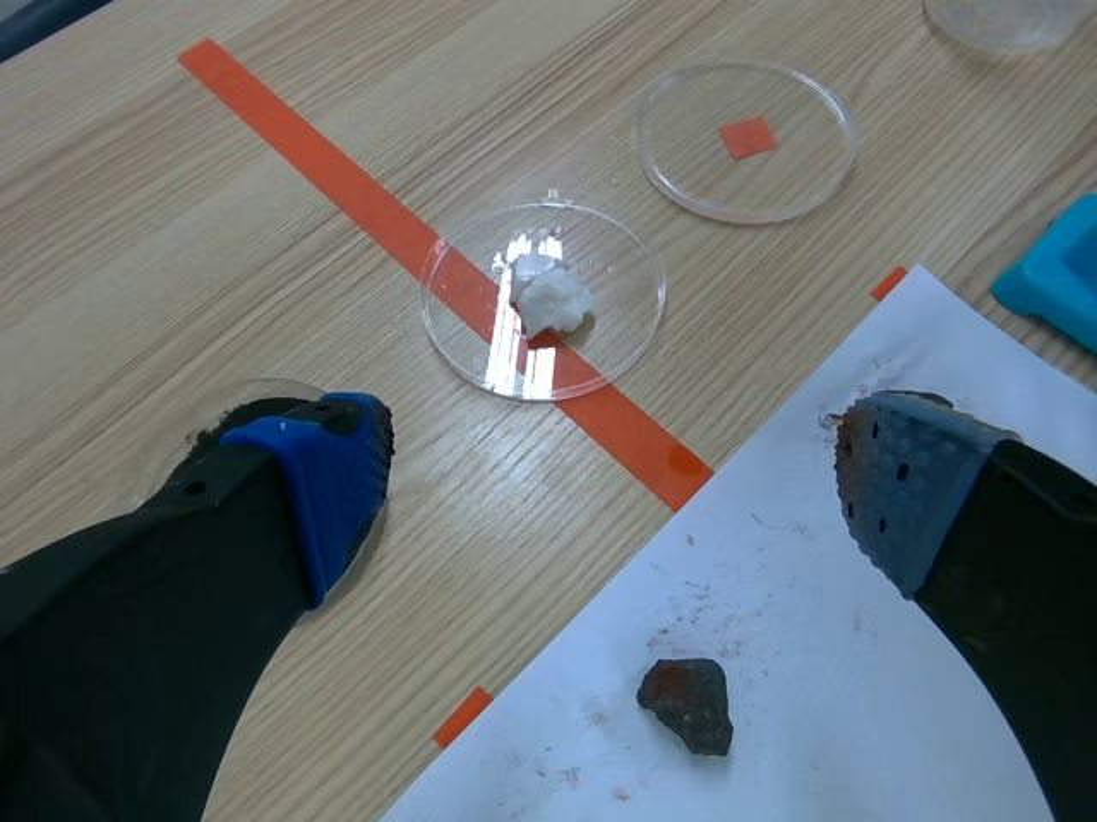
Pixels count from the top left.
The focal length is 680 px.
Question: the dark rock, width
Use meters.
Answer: 0.023 metres

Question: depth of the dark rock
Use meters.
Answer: 0.183 metres

